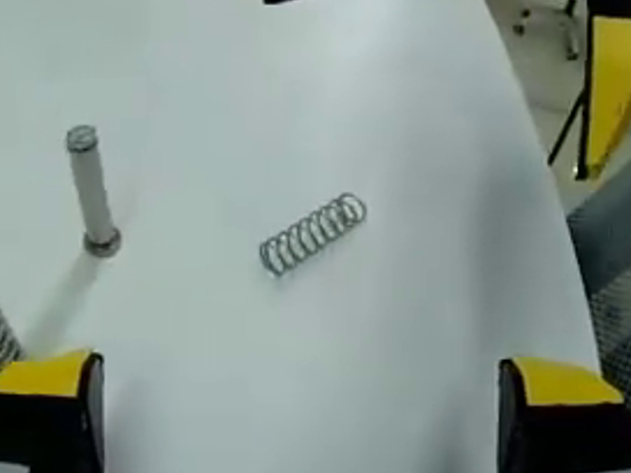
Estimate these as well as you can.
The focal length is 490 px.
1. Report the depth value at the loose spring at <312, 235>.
Maybe 8.7 inches.
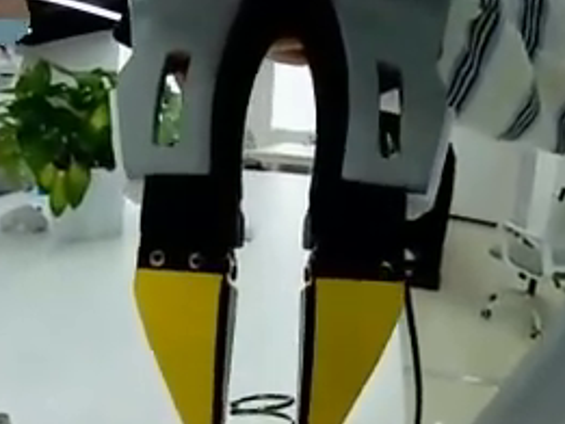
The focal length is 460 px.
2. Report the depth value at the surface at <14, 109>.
Maybe 26.2 inches.
